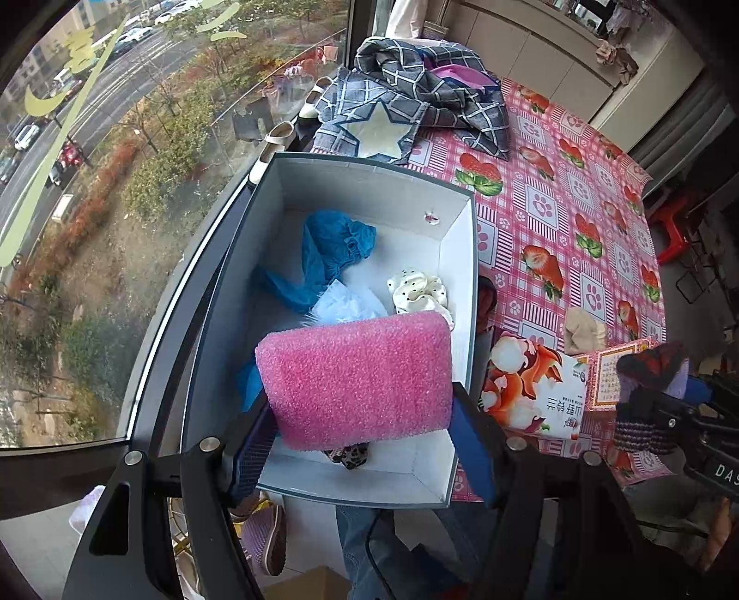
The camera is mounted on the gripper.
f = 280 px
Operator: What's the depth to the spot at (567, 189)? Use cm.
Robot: 40 cm
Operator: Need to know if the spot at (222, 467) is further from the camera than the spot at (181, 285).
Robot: no
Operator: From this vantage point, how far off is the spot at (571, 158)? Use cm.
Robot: 44 cm
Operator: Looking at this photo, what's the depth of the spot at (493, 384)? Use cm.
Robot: 23 cm
